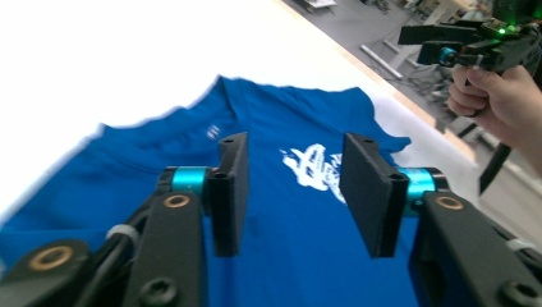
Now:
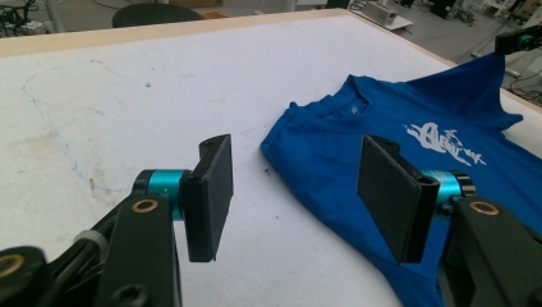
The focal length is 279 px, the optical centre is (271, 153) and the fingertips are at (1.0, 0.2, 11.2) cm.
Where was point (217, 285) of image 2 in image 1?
out of view
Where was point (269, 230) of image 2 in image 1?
out of view
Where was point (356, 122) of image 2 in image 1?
[208, 151]
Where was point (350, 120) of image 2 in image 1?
[200, 150]
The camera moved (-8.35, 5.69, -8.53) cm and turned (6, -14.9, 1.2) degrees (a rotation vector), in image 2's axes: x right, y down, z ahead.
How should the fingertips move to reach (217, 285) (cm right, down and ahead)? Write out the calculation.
In image 1: out of view, so can't triangulate
Depth ≈ 16.2 cm
Right of the camera = (x - centre x) × depth / focal length = (217 - 271) × 16.2 / 279 = -3.1 cm
Down from the camera = (y - centre y) × depth / focal length = (285 - 153) × 16.2 / 279 = 7.7 cm
Offset = (right, down, depth) - fingertips = (-3.1, 7.7, 16.2) - (1.0, 0.2, 11.2) = (-4.1, 7.5, 5.0) cm
If I closed now, would that point be between the fingertips? no
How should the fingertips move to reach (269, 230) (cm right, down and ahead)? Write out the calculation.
In image 1: out of view, so can't triangulate
Depth ≈ 19.5 cm
Right of the camera = (x - centre x) × depth / focal length = (269 - 271) × 19.5 / 279 = -0.1 cm
Down from the camera = (y - centre y) × depth / focal length = (230 - 153) × 19.5 / 279 = 5.4 cm
Offset = (right, down, depth) - fingertips = (-0.1, 5.4, 19.5) - (1.0, 0.2, 11.2) = (-1.1, 5.2, 8.3) cm
If I closed now, would that point be between the fingertips? no
